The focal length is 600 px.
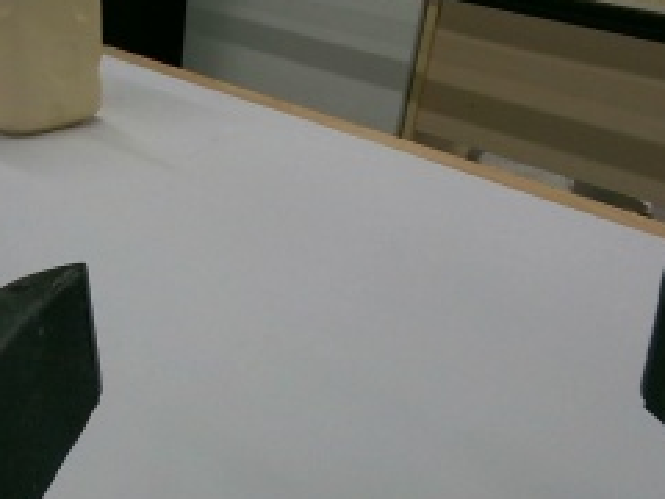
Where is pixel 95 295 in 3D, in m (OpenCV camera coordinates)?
(-0.097, 0.019, 0.243)

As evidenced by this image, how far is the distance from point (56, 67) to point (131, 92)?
5.12 inches

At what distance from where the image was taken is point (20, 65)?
1.166 ft

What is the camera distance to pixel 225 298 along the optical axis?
25.7 centimetres

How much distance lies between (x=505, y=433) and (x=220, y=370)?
10.3 centimetres

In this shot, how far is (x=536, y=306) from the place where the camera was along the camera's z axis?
29.0cm

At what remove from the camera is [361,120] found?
5.393 ft

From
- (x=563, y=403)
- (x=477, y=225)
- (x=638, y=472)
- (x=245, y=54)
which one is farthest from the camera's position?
(x=245, y=54)

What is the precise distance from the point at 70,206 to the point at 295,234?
11.7cm

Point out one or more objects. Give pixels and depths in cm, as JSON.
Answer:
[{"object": "cup", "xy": [15, 29], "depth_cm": 34.4}]

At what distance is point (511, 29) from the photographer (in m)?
1.38

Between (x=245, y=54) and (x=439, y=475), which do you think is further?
(x=245, y=54)

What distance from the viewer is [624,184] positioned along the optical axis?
1394 millimetres

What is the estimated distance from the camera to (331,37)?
1599 millimetres

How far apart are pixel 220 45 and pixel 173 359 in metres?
1.73

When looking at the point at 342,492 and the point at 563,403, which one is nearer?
the point at 342,492

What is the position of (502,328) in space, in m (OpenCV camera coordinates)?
(0.076, 0.035, 0.270)

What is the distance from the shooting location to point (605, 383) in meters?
0.24
